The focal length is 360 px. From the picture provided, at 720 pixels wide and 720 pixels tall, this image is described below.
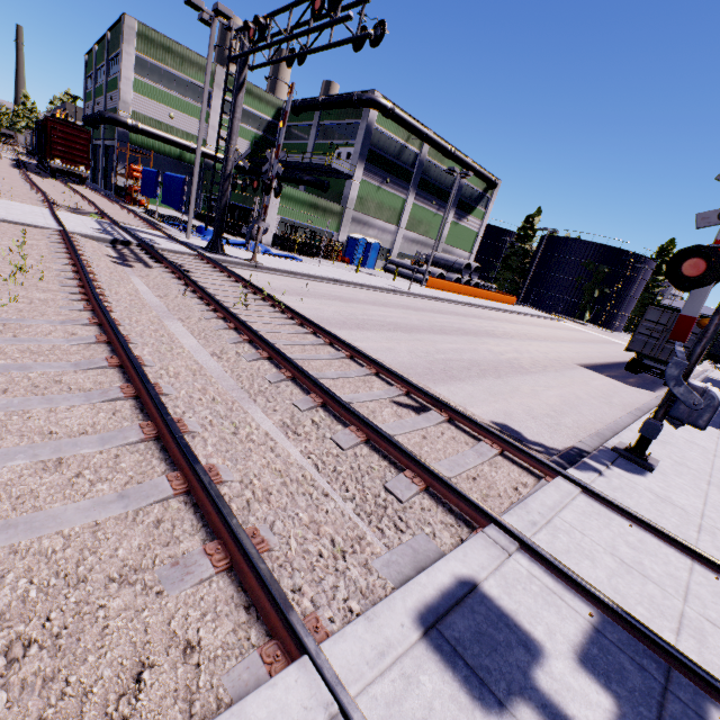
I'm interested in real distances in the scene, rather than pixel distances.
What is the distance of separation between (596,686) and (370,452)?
290 centimetres

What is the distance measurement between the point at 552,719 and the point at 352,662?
1.29m

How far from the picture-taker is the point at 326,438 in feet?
16.0

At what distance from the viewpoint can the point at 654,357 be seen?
1633 cm

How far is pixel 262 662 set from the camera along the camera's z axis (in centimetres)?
214

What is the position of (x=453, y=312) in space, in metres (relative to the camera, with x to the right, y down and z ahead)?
(6.15, -3.13, 23.56)

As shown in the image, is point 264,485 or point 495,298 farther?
point 495,298

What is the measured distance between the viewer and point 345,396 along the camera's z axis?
20.3ft

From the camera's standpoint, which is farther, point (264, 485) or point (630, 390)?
point (630, 390)

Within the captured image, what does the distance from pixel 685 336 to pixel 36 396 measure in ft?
31.3

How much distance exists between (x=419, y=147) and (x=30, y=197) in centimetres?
3345

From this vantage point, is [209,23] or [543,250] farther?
[543,250]

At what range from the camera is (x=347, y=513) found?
3738mm

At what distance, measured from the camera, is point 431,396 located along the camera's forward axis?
22.0ft

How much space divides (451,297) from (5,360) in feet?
97.4

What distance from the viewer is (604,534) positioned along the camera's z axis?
4.21 m

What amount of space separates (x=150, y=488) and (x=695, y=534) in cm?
662

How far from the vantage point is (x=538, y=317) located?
40938mm

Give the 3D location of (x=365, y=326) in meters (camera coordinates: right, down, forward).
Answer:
(0.17, -1.13, 12.27)

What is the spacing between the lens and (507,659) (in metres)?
2.49

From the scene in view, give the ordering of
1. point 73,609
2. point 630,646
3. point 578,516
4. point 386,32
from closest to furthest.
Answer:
1. point 73,609
2. point 630,646
3. point 578,516
4. point 386,32

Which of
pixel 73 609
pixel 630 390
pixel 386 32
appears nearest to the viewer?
pixel 73 609

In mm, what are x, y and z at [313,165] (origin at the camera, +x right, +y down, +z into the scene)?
(-4336, -18025, 33438)
